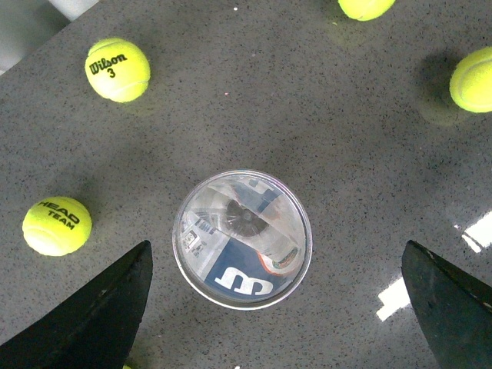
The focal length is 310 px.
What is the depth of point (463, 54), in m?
0.365
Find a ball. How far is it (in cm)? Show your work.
Location: (57, 226)
Edges: (57, 197), (57, 255)
Apparent size = 255 - 197 = 58 px
True size ≈ 6.3 cm
Distance from the camera = focal length · true size / apparent size = 310 · 6.3 / 58 = 33.7 cm
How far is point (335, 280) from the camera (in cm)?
36.0
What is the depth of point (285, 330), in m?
0.359
